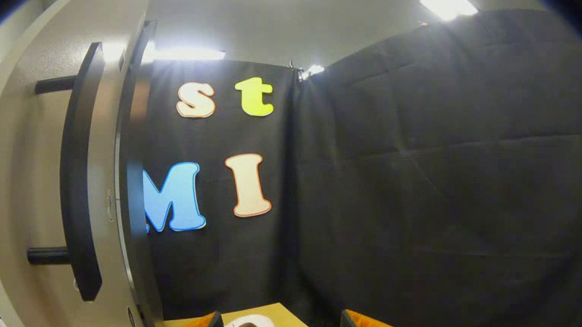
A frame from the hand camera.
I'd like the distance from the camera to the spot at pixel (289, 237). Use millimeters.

955 millimeters

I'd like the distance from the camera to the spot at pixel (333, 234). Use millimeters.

868 millimeters

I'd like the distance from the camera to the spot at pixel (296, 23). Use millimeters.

1857 millimeters

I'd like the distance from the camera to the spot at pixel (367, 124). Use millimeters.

858 millimeters

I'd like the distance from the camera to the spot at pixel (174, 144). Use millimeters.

875 millimeters

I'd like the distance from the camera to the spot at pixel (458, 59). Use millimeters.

607 millimeters

